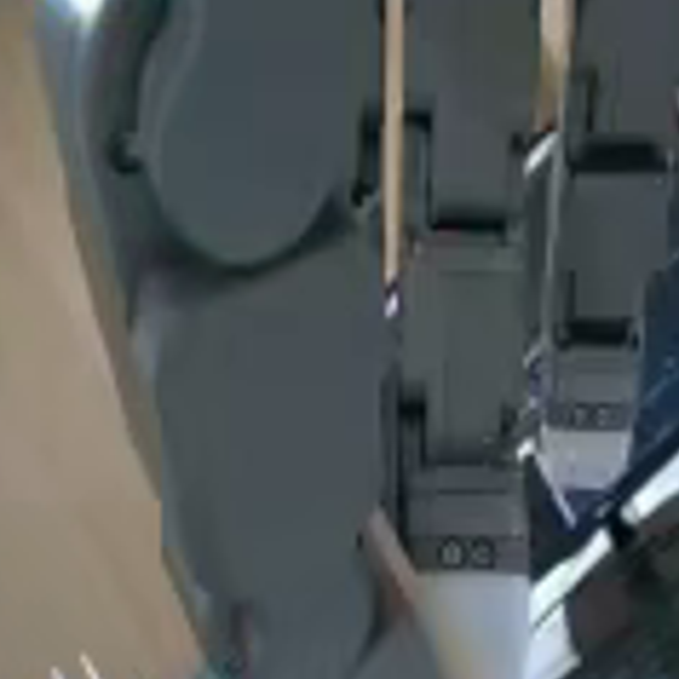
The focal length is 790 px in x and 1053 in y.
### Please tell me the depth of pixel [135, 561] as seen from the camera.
2.64 metres.

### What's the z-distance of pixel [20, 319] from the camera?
2.71 metres.

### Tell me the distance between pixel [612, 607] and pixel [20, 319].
2.29 metres.

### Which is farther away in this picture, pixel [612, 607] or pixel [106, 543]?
Pixel [106, 543].

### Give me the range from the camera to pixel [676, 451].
0.86 metres.

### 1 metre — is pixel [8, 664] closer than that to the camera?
No.

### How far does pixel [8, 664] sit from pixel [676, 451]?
2.43 metres.

